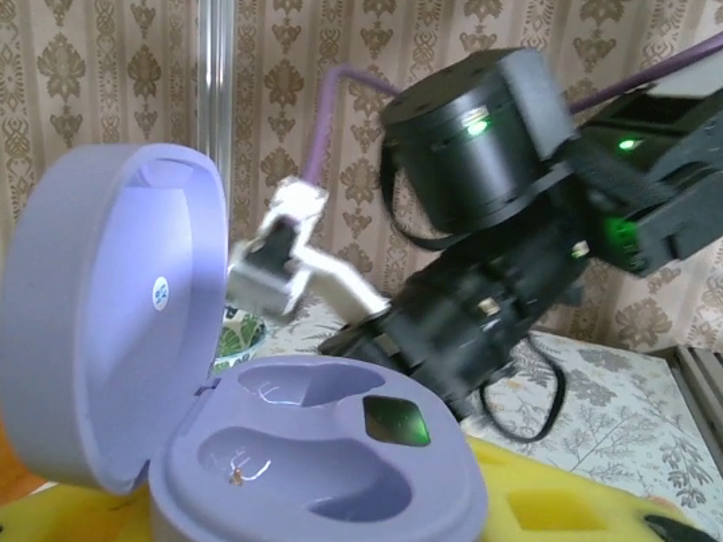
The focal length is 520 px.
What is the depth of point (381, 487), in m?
0.06
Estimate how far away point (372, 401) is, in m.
0.08
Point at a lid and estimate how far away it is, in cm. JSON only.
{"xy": [113, 298], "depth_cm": 6.7}
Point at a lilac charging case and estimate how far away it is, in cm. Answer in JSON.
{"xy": [212, 435], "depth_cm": 6.5}
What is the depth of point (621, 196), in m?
0.22
